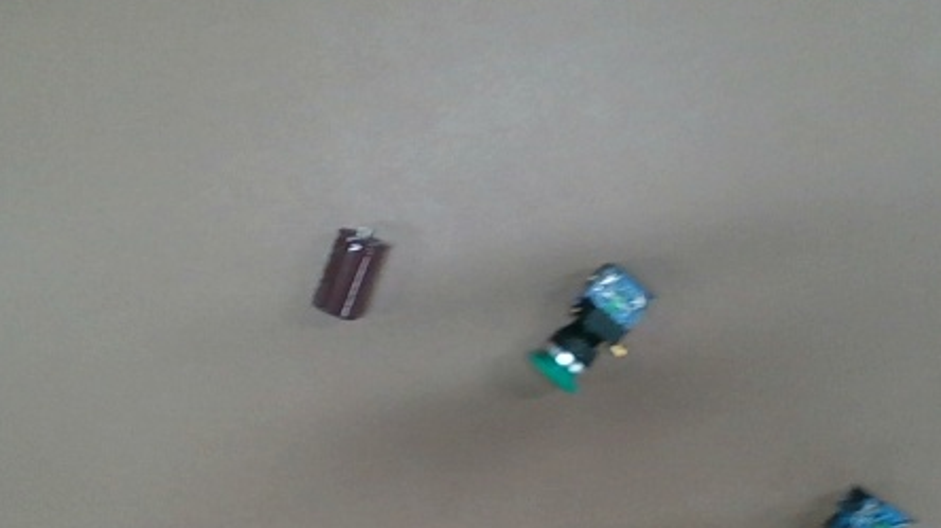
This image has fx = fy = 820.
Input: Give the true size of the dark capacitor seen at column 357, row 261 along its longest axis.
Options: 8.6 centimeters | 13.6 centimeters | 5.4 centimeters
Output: 5.4 centimeters
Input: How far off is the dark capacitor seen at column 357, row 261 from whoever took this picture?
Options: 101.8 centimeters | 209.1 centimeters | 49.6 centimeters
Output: 49.6 centimeters
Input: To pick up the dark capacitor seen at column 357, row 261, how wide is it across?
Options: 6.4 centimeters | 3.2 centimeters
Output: 3.2 centimeters
